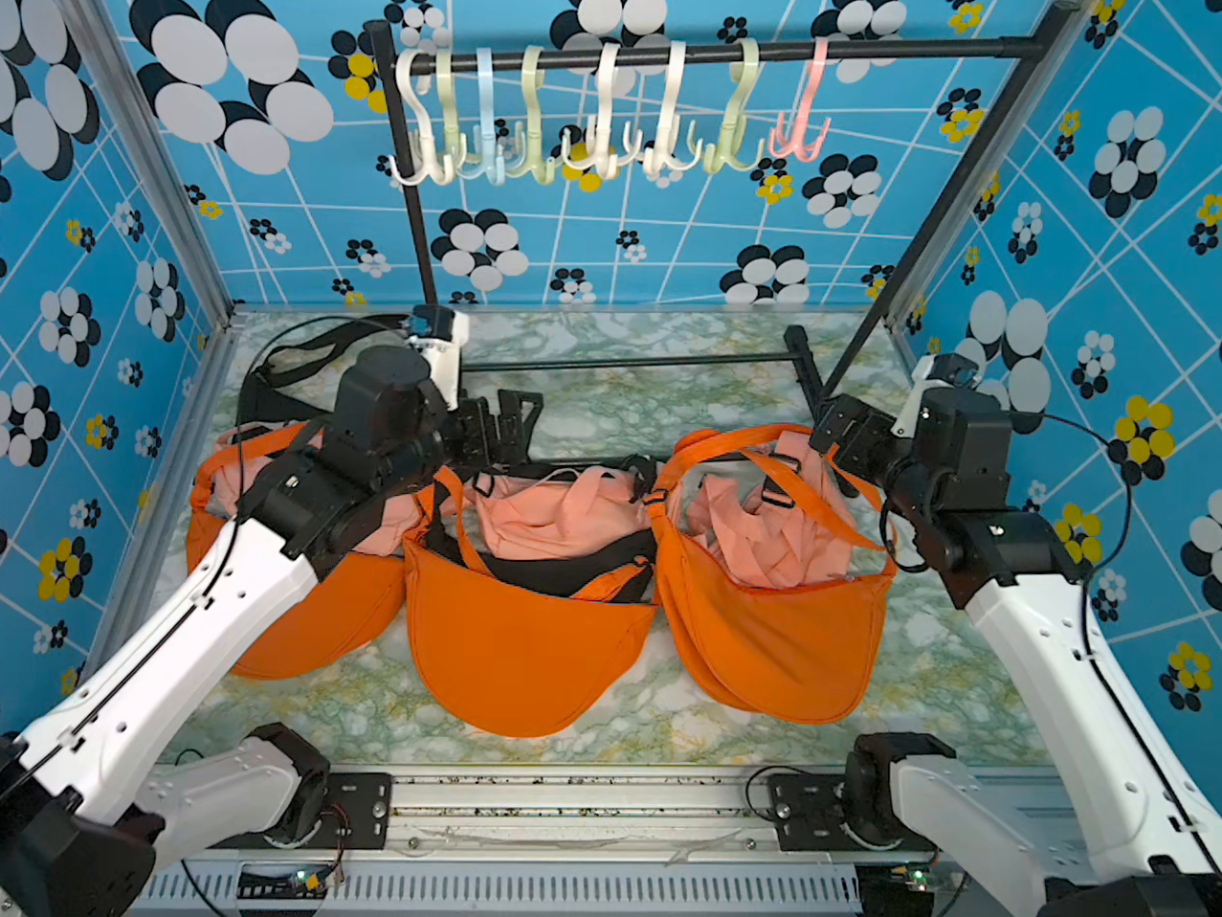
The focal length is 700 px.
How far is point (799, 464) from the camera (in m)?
0.900
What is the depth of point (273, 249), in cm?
117.6
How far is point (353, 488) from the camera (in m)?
0.513
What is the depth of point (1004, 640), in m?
0.498
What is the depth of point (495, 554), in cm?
90.3
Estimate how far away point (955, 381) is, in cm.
66.2
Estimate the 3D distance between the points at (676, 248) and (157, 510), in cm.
91.3
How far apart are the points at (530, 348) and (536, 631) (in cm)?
49.5
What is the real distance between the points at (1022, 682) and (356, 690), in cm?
66.2
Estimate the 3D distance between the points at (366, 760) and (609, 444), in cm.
52.3
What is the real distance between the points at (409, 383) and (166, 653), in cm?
22.9
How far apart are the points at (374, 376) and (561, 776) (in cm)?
54.7
